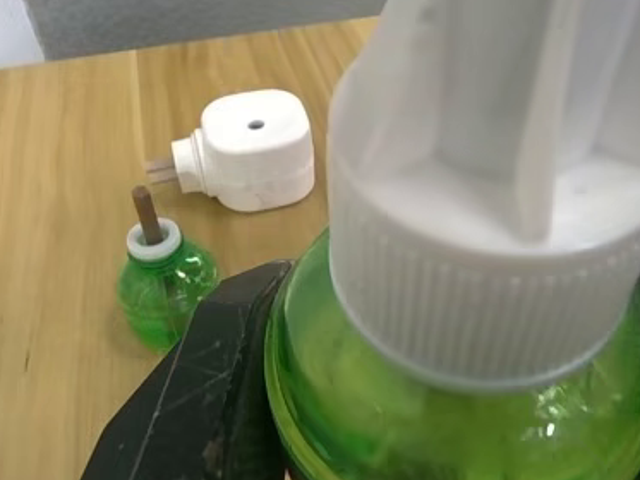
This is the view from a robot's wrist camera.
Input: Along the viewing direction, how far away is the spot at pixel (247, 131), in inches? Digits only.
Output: 13.4
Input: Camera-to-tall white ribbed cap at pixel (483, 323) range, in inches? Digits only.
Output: 2.1
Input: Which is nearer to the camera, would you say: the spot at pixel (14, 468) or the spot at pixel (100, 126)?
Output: spot at pixel (14, 468)
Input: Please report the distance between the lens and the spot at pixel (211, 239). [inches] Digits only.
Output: 13.8
